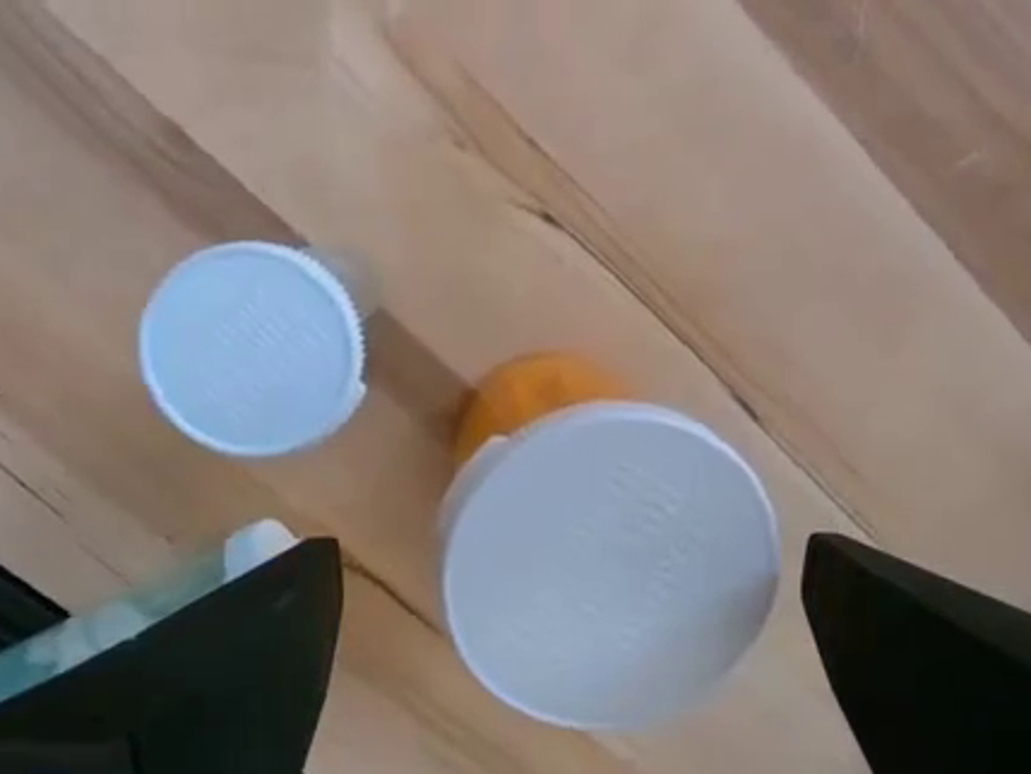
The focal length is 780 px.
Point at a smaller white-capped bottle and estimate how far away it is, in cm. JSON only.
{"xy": [255, 349], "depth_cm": 9.5}
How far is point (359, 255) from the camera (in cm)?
15.0
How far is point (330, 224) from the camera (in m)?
0.148
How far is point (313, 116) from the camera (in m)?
0.143
